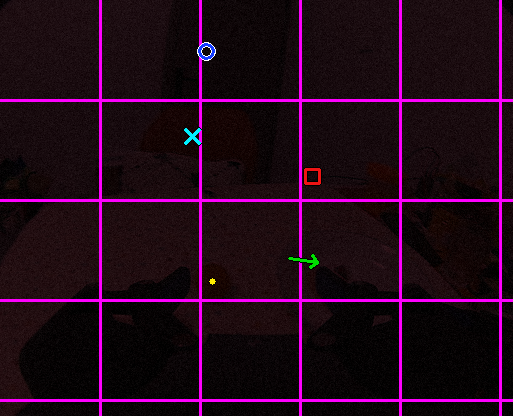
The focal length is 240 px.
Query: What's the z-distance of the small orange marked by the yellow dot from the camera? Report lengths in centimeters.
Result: 23.7 cm
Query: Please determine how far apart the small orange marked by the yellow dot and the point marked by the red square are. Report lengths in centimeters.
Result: 132.3 cm
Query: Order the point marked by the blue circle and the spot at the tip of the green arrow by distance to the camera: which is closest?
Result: the spot at the tip of the green arrow
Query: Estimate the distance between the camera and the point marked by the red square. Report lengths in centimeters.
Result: 145.7 cm
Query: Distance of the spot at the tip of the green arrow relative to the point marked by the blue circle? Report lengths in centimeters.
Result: 160.4 cm
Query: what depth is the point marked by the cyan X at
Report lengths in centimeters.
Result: 90.4 cm
